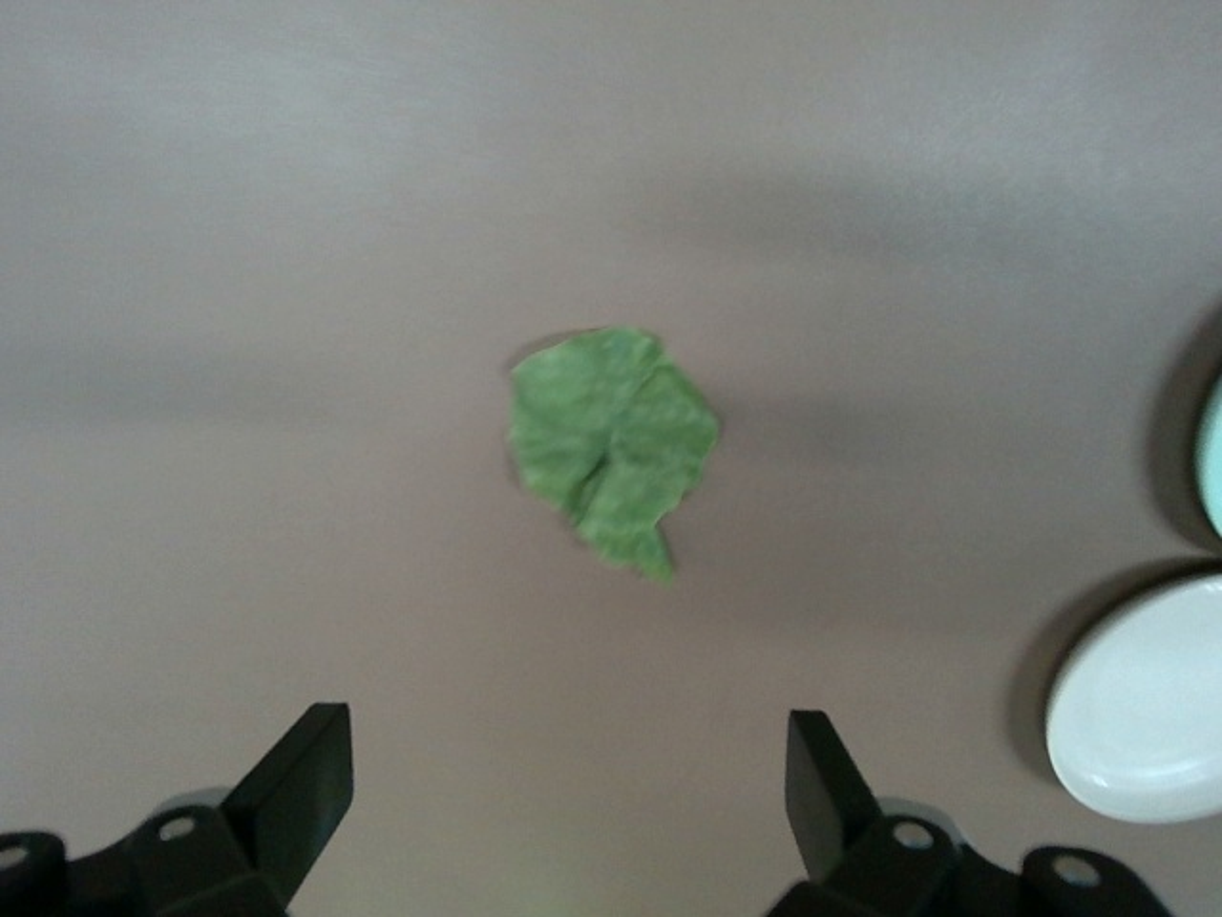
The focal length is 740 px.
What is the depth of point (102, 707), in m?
0.466
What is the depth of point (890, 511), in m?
0.433
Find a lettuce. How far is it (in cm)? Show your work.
Position in the image: (611, 446)
Edges: (573, 526), (640, 331)
Size in pixels = sqrt((640 - 573)^2 + (526 - 331)^2) = 206 px
Real size: about 11.8 cm
Distance = focal length * real size / size in pixels = 740 * 11.8 / 206 = 42.4 cm
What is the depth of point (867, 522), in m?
0.436
